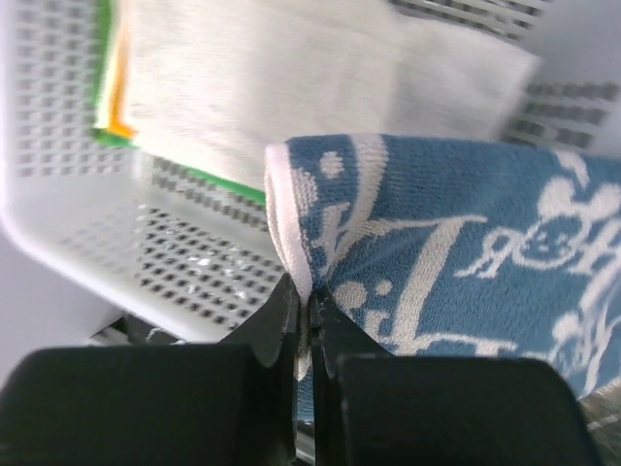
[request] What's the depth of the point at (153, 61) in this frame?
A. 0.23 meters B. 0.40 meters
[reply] A
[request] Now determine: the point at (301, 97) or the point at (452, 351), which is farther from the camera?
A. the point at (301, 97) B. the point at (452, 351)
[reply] A
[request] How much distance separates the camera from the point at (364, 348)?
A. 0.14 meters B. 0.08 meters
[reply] B
